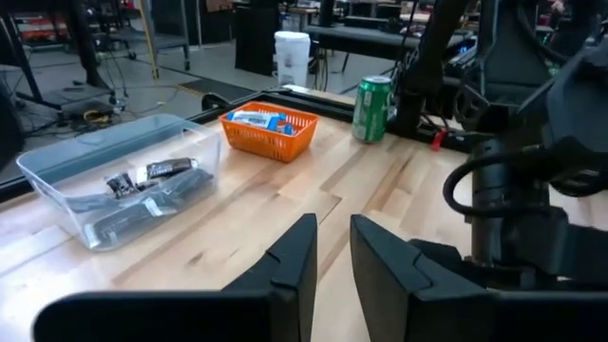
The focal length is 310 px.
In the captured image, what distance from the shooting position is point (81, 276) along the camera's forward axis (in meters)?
0.304

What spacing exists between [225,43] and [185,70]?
1740 mm

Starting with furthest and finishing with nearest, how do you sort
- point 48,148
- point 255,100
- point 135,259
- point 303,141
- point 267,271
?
1. point 255,100
2. point 303,141
3. point 48,148
4. point 135,259
5. point 267,271

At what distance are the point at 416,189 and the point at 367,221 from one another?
410 millimetres

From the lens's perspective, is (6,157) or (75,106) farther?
(75,106)

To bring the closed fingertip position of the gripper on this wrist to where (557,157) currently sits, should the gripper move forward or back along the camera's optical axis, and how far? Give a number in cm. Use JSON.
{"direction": "forward", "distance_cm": 7.6}

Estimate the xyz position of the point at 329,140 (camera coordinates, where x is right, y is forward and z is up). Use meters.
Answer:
(0.045, 0.620, 0.067)

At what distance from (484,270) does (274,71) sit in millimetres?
4499

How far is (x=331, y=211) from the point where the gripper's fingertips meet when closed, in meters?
0.312

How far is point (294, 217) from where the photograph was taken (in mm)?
405

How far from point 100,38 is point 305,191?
181.48 inches

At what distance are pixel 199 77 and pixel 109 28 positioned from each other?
4.768 ft

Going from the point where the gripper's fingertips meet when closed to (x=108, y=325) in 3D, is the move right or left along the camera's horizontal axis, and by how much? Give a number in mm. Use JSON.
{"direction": "left", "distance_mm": 33}

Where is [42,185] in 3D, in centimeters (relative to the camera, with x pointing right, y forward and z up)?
(-27.4, 31.5, -1.2)

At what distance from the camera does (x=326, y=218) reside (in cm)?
40.6

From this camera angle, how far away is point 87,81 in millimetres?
3293

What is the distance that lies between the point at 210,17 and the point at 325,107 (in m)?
5.451

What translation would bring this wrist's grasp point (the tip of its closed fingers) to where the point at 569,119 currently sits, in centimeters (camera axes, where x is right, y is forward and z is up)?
(13.9, 6.3, 5.0)

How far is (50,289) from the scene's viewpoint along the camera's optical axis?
29.0 centimetres

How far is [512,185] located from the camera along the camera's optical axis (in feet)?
0.783

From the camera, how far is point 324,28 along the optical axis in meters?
1.065

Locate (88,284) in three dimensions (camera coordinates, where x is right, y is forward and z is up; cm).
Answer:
(-21.3, 29.7, -10.8)

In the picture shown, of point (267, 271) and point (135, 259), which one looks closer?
point (267, 271)

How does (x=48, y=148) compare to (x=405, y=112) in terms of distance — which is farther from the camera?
(x=405, y=112)

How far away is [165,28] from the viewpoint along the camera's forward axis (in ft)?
14.084

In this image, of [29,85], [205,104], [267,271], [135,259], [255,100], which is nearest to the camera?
[267,271]

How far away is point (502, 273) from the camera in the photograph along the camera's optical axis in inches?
8.80
